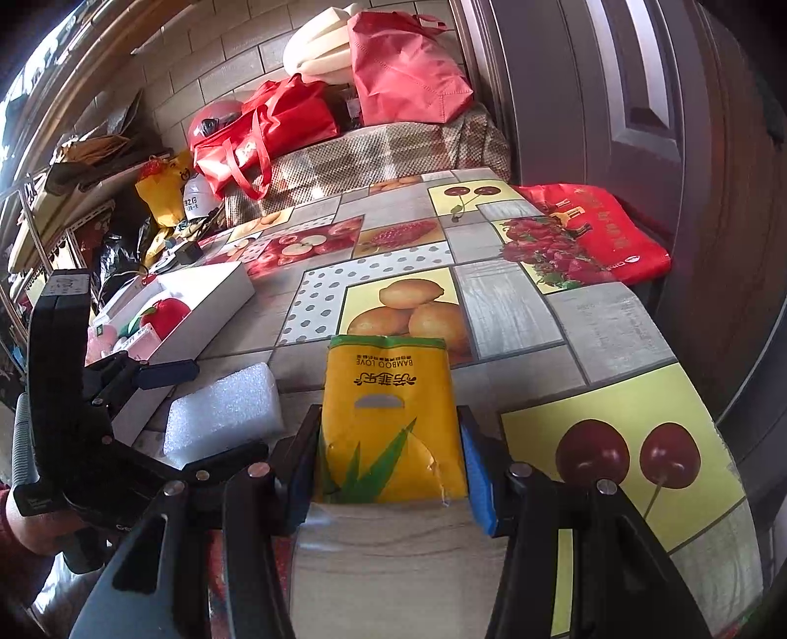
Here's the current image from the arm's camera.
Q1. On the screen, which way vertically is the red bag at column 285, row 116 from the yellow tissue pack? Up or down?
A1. Up

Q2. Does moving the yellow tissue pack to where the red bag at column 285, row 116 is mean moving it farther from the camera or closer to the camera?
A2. Farther

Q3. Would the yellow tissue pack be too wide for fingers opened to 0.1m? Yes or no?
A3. No

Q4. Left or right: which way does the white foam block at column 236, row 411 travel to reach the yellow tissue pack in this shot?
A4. Right

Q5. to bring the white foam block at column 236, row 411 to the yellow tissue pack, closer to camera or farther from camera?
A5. Closer

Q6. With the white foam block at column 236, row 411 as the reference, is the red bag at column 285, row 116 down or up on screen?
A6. Up

